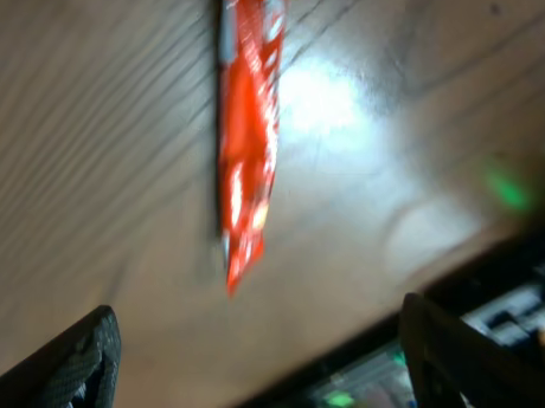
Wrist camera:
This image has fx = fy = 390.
The gripper is lined up with the red packet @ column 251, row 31 once it moves 0 cm to the right and 7 cm up.
Moving straight along its axis, the tool tip reaches the level of the red packet after 7 cm.
